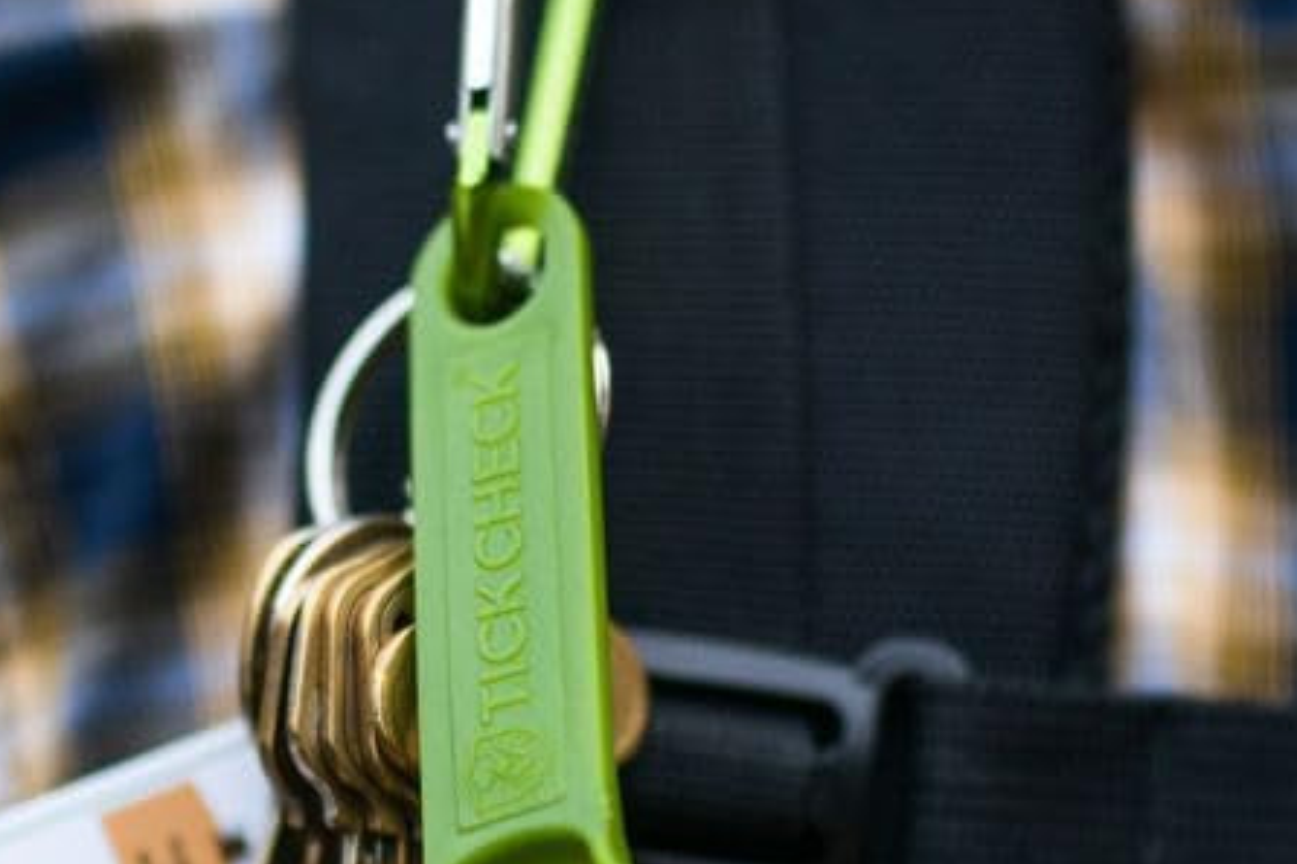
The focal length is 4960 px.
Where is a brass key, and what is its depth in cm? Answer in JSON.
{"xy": [353, 842], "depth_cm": 39.5}
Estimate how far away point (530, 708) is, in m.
0.379
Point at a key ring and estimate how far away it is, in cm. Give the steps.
Location: (353, 385)
Edge pixels: (306, 434), (600, 333)
Apparent span = sqrt((600 - 306)**2 + (434 - 333)**2) = 311 px
Actual span ~ 2.6 cm
Distance from the camera = focal length * actual span / apparent span = 4960 * 2.6 / 311 = 41.5 cm
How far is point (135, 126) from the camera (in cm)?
44.1
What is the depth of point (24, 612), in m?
0.432
